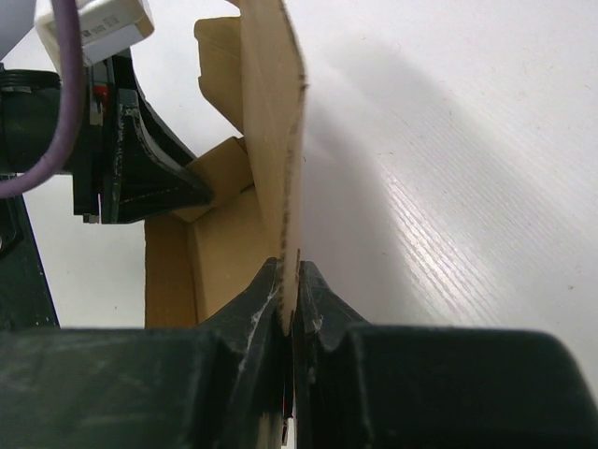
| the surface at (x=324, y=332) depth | 7.5 centimeters |
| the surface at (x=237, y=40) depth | 22.8 centimeters |
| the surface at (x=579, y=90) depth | 25.3 centimeters |
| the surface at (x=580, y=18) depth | 26.4 centimeters |
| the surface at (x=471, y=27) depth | 29.2 centimeters |
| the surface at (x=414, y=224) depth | 26.9 centimeters |
